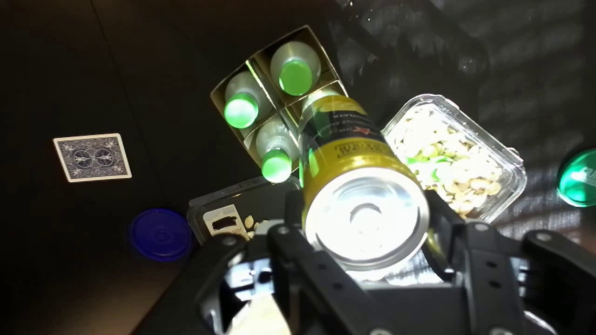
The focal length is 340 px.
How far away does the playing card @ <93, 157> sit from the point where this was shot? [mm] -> 468
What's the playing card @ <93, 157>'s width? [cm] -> 6.5
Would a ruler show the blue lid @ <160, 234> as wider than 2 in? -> Yes.
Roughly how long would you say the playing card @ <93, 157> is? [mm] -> 92
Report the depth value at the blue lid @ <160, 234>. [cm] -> 50.9
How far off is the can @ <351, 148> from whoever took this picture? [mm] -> 162
